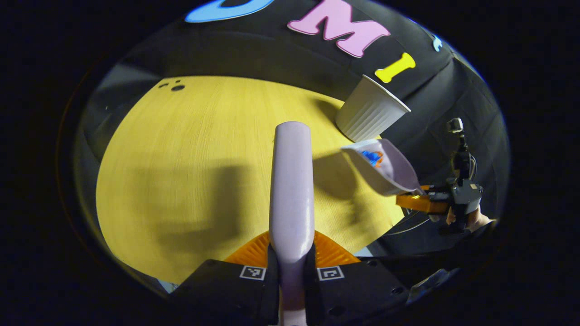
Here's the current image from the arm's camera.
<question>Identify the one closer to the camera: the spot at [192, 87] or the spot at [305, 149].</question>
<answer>spot at [305, 149]</answer>
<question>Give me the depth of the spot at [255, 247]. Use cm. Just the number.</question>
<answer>9.8</answer>
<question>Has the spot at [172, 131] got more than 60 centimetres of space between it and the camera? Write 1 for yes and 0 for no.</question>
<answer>0</answer>
